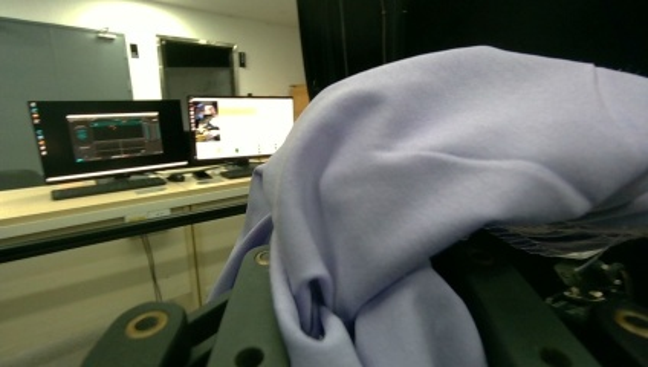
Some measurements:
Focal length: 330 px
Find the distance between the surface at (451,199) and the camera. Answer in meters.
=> Maybe 0.063 meters.
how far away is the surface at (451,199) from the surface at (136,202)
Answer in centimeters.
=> approx 146.8 centimeters
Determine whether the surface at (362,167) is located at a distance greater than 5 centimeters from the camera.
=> Yes
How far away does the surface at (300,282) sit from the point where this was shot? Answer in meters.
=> 0.065 meters, roughly.
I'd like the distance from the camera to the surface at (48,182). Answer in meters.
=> It's roughly 1.448 meters from the lens.
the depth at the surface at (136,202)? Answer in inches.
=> Its depth is about 51.6 inches.
